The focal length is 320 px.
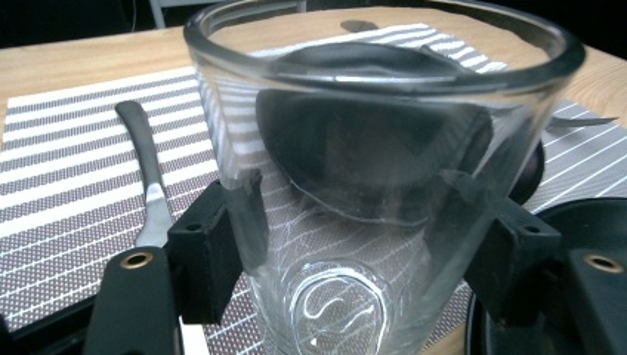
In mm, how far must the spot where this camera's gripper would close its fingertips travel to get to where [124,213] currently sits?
136

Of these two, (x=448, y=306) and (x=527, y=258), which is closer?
(x=527, y=258)

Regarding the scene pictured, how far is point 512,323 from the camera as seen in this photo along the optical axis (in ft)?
0.238

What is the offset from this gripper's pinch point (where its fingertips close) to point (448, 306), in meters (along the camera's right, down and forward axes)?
(0.057, 0.056, 0.046)

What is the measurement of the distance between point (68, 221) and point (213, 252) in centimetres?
15.1

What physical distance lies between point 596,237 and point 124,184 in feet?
0.871

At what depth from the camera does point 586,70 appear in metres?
0.399

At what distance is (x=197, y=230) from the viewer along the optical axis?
2.86 inches

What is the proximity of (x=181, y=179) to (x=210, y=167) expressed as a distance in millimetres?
20

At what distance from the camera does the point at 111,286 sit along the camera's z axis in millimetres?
61

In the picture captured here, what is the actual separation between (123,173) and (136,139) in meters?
0.031

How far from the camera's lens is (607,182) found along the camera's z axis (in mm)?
243

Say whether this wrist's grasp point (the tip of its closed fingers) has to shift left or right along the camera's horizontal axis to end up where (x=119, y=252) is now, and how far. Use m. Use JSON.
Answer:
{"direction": "left", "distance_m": 0.110}

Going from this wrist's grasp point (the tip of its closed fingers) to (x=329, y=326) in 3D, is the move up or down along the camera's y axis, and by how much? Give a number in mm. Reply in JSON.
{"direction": "down", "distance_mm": 34}

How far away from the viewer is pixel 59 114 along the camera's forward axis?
24.1cm

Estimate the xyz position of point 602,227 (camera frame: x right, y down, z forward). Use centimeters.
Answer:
(14.8, 2.5, 16.4)

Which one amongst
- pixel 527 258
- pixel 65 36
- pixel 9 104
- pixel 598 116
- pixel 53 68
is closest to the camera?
pixel 527 258

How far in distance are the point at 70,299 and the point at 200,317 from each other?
4.39 inches

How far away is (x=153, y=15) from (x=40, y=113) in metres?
1.572

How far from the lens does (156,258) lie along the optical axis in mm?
70

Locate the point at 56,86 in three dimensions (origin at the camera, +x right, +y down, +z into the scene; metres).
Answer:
(-0.217, -0.078, 0.268)

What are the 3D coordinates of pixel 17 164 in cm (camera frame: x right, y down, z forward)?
(-18.8, -0.9, 20.1)

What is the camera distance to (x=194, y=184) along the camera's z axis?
0.203 m

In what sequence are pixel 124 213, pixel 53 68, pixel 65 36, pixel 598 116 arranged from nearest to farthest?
1. pixel 124 213
2. pixel 53 68
3. pixel 598 116
4. pixel 65 36

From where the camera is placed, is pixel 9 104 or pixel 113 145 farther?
pixel 9 104

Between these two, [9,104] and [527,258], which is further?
[9,104]

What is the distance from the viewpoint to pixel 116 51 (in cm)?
32.4
